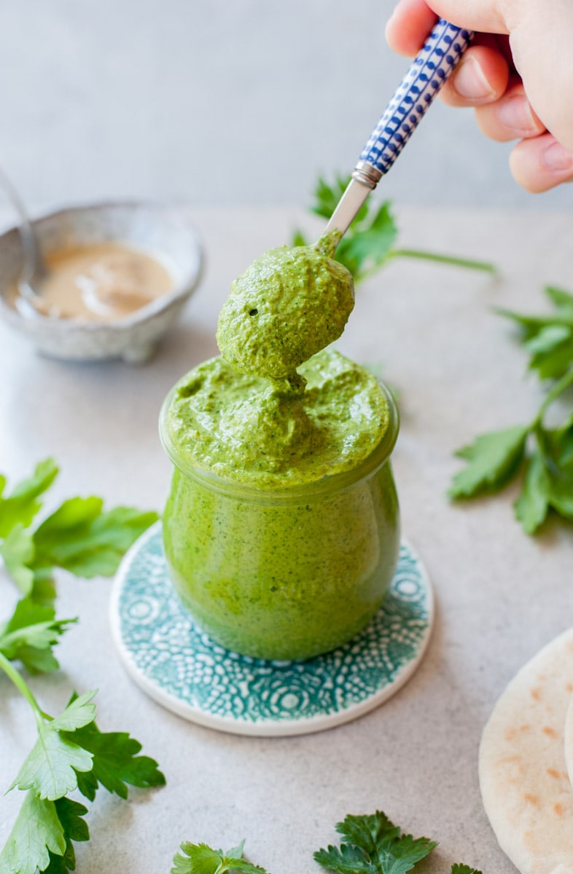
Width of the ceramic coaster at (x=261, y=680) please.
Around 95 mm

How wide does the hand have to open to take the glass jar at (x=283, y=551)?
Around 69 mm

What's the distance to the spoon at (x=402, y=118) from the camera position?
Around 399 mm

Taking depth into account, what's the distance between the ceramic coaster at (x=261, y=680) and the glass jar at (x=283, y=551)?
Around 55 mm

